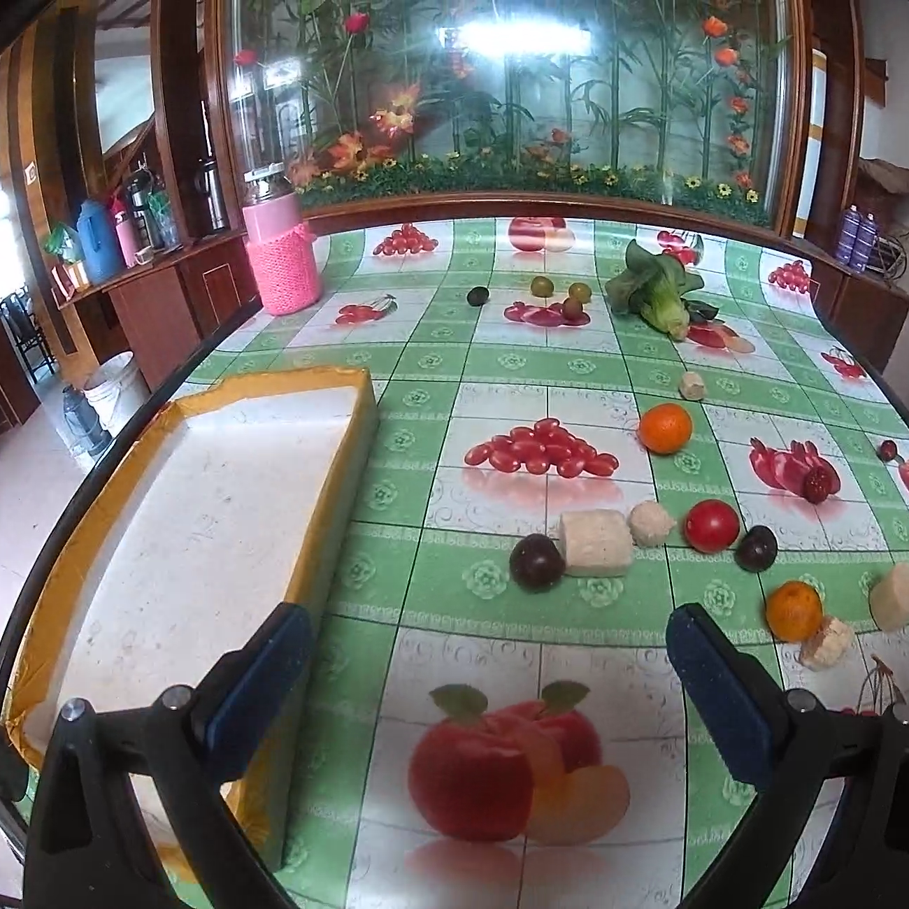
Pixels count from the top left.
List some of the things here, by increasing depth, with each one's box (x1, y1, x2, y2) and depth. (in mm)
beige crumbly chunk: [799, 616, 854, 671]; 149 mm
orange fruit: [766, 580, 823, 643]; 163 mm
beige crumbly chunk: [558, 509, 634, 577]; 194 mm
red tomato: [683, 499, 740, 554]; 205 mm
beige crumbly chunk: [628, 500, 676, 547]; 214 mm
white foam box: [3, 367, 378, 877]; 249 mm
orange fruit: [638, 403, 693, 454]; 252 mm
red tomato: [557, 457, 586, 478]; 264 mm
red tomato: [489, 450, 521, 473]; 269 mm
beige crumbly chunk: [679, 371, 706, 401]; 301 mm
green leafy vegetable: [604, 241, 718, 341]; 382 mm
pink bottle: [243, 165, 322, 315]; 382 mm

